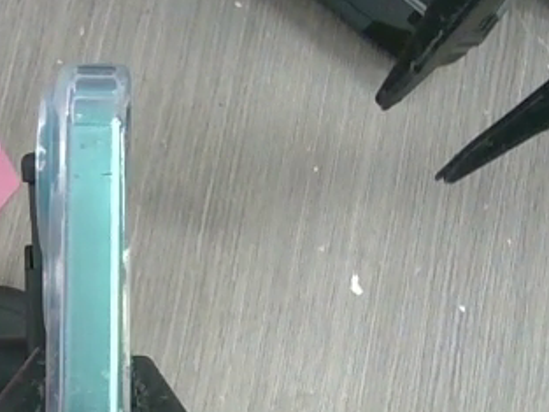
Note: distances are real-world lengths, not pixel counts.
The point at 260,360 is how far from the point at 163,2? No need to be exact. Answer: 8 inches
Can you see whether the point at 260,360 or the point at 467,63 is farther from the camera? Answer: the point at 467,63
Tell me the distance from the viewpoint to the point at 474,339. No need to be exact. Answer: 18 inches
The point at 163,2 — depth? No need to be exact. Answer: 17 inches
Find the depth of the point at 267,269. No need to be exact. Answer: 17 inches
How far off is the point at 283,79 from whoever took this picture? No need to be exact. Answer: 18 inches
From the camera's point of view, is the point at 316,146 more than 43 inches away? (Y/N) Answer: N
